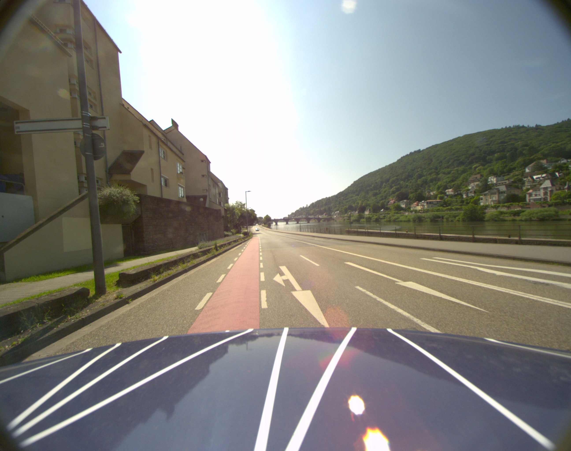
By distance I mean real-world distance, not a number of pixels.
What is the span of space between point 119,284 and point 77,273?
3.65 m

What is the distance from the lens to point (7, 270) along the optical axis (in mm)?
5707

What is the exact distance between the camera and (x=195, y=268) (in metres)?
8.15

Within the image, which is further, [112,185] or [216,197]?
[216,197]

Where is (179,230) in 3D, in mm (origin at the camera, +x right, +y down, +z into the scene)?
(-8402, 174, 15781)

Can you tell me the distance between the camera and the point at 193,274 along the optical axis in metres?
7.55

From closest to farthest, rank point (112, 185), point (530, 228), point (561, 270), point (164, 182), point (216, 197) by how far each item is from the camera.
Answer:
point (561, 270)
point (530, 228)
point (112, 185)
point (164, 182)
point (216, 197)

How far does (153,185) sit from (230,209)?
2634 cm

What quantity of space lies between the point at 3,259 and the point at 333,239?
22.8 metres

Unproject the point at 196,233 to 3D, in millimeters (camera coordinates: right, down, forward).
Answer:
(-8614, 550, 19231)

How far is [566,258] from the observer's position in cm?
777

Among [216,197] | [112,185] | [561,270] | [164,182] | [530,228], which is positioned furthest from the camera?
[216,197]

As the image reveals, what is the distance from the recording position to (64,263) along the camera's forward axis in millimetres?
7406

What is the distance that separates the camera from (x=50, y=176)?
7959 mm

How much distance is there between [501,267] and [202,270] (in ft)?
38.5

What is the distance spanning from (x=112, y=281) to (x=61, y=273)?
3.35m

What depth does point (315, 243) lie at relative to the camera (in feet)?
65.4

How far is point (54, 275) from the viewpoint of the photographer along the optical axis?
701 centimetres

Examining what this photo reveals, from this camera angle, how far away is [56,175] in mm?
8243

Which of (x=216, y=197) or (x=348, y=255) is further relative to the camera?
(x=216, y=197)

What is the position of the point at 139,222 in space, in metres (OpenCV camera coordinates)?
(-8.67, -0.27, 11.78)

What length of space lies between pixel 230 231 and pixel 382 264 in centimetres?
3634

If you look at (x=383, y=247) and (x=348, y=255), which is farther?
(x=383, y=247)
